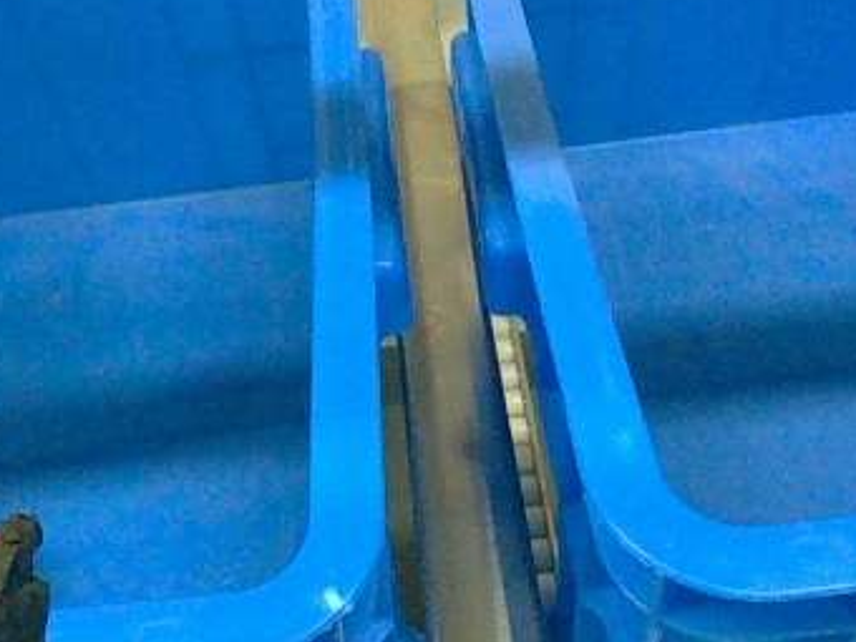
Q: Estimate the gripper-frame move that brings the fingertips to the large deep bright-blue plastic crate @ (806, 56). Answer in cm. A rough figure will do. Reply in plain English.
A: The TCP reaches the large deep bright-blue plastic crate @ (806, 56) after a tool-frame translation of 19 centimeters right, 5 centimeters down and 40 centimeters forward.
